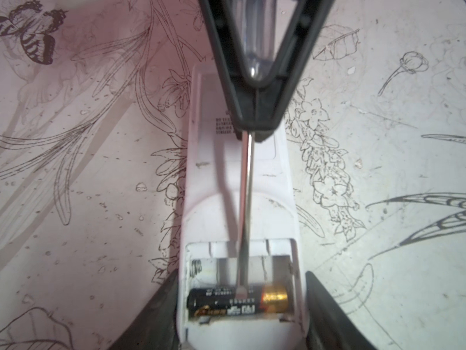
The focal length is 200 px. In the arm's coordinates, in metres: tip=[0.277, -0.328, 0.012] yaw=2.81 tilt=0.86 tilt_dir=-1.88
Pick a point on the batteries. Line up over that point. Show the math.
Batteries: pixel (236, 302)
Spot straight below the gripper: (240, 284)
Gap right in the image ≈ -0.002 m
Gap up in the image ≈ -0.005 m
Image right, in the arm's axes = (cos(yaw), sin(yaw)) = (cos(2.81), sin(2.81)) = (-0.946, 0.326)
Image up, in the arm's axes = (-sin(yaw), cos(yaw)) = (-0.326, -0.946)
Move = gap right × image right + gap up × image up = -0.002 × (-0.946, 0.326) + (-0.005) × (-0.326, -0.946) = (0.004, 0.004) m
Goal = tip + move = (0.277, -0.328) + (0.004, 0.004) = (0.281, -0.324) m
Distance to move = √(0.004² + 0.004²) = 0.006 m
Lined up already (within 0.02 m)? 0.006 < 0.02, so yes
